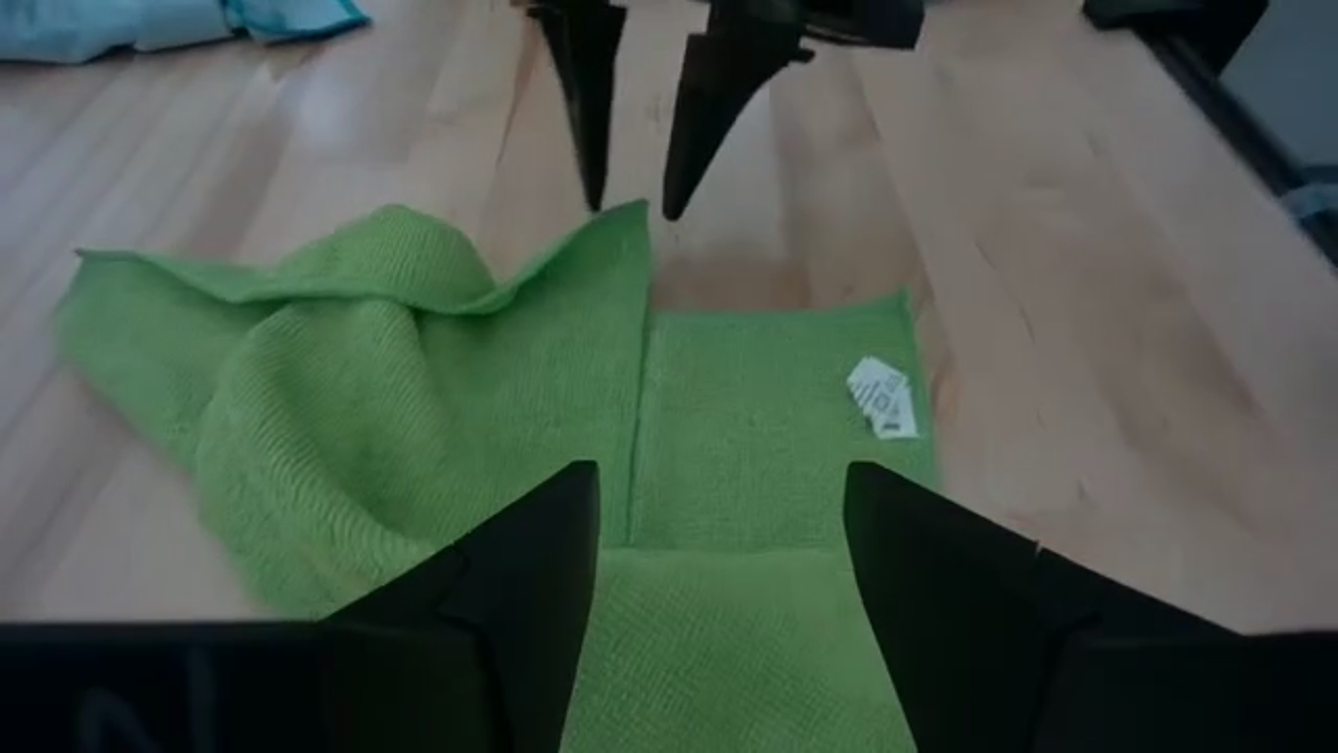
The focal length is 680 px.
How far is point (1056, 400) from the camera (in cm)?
22.8
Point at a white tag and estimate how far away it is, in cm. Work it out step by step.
Location: (881, 385)
Opposite edges: (856, 402), (910, 394)
Span in pixels = sqrt((910 - 856)**2 + (402 - 394)**2) = 55 px
Physical span ~ 1.9 cm
Depth = focal length * physical span / span in pixels = 680 * 1.9 / 55 = 23.5 cm
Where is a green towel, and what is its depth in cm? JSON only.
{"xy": [368, 388], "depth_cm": 23.0}
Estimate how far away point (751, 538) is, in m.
0.206
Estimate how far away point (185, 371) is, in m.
0.259
